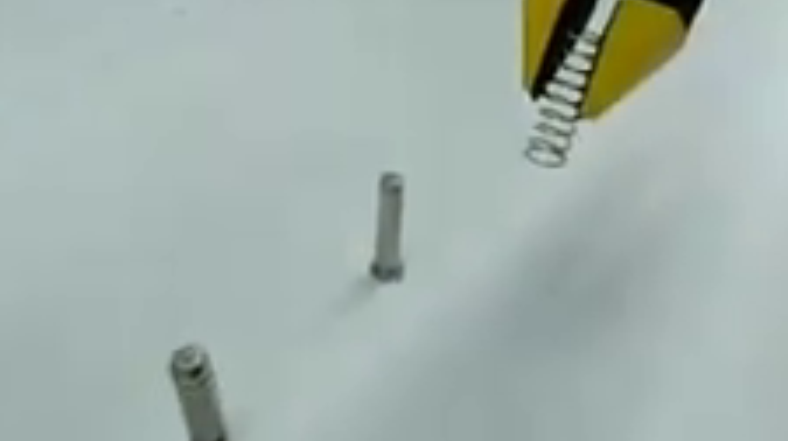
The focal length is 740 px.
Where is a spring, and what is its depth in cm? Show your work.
Location: (572, 82)
Edge pixels: (543, 167), (582, 36)
Apparent size = sqrt((582 - 543)^2 + (167 - 36)^2) = 137 px
Real size ≈ 5.3 cm
Distance = focal length * real size / apparent size = 740 * 5.3 / 137 = 28.6 cm
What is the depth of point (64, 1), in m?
0.641
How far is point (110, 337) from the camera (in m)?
0.316
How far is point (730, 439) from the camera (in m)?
0.293
